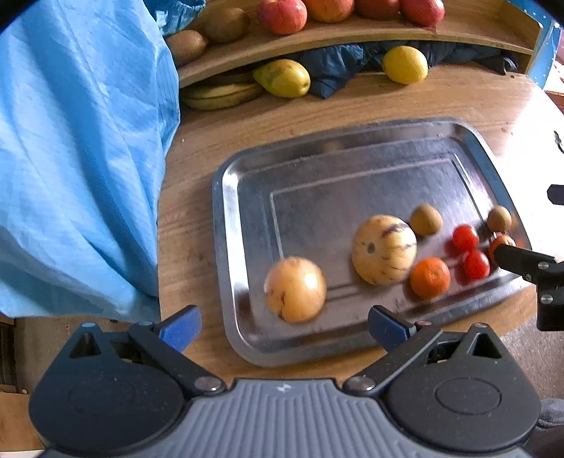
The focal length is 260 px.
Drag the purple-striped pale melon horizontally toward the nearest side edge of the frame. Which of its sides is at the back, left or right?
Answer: Left
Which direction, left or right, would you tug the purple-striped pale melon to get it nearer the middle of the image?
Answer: Left
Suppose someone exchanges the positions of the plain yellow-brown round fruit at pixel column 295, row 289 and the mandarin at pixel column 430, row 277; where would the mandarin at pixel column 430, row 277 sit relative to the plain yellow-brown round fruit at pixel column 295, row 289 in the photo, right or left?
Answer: Left
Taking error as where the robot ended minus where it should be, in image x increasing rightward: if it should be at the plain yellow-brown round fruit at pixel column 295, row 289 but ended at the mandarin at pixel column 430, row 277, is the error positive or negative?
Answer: Positive
